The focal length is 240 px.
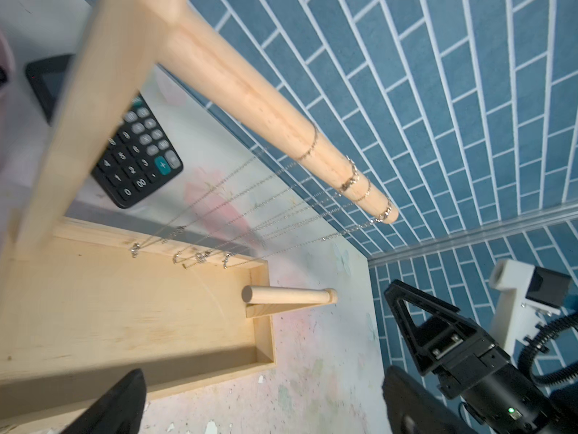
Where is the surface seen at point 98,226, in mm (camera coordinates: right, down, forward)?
(-184, 9, 216)

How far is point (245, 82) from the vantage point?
9.0 cm

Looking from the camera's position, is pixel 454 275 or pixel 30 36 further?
pixel 454 275

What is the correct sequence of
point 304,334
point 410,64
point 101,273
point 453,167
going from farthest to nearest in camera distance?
1. point 453,167
2. point 304,334
3. point 410,64
4. point 101,273

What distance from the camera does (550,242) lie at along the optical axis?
2.298ft

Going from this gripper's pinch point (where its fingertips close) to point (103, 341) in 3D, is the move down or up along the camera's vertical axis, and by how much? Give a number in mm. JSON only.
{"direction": "down", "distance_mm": 57}

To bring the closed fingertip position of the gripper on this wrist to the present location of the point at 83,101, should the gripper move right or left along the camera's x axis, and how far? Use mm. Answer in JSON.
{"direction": "left", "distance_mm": 58}

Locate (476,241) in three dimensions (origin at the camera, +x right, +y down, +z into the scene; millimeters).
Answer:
(553, 71, 785)

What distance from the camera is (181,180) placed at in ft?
1.150

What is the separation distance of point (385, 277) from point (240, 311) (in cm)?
67.3

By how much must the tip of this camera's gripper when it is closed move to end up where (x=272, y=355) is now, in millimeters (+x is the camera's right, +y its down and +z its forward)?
(-16, 135, 256)

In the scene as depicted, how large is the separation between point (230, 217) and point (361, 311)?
1.688 feet

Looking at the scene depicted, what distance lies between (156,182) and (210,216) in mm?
94

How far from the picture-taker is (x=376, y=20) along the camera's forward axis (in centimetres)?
36.8

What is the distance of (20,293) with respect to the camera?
0.178m

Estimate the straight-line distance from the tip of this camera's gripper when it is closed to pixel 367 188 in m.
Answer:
0.124

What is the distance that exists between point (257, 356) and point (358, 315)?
16.68 inches

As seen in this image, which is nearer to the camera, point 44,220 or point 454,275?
point 44,220

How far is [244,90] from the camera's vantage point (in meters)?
0.092

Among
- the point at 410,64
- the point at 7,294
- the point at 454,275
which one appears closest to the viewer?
the point at 7,294

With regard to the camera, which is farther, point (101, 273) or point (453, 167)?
point (453, 167)

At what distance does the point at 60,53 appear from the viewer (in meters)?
0.267

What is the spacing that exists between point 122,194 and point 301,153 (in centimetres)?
24.2

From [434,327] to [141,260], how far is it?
32.3cm

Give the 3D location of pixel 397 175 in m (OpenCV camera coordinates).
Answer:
(0.257, -0.089, 0.623)

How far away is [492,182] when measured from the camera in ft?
2.071

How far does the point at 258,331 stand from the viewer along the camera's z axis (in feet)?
1.214
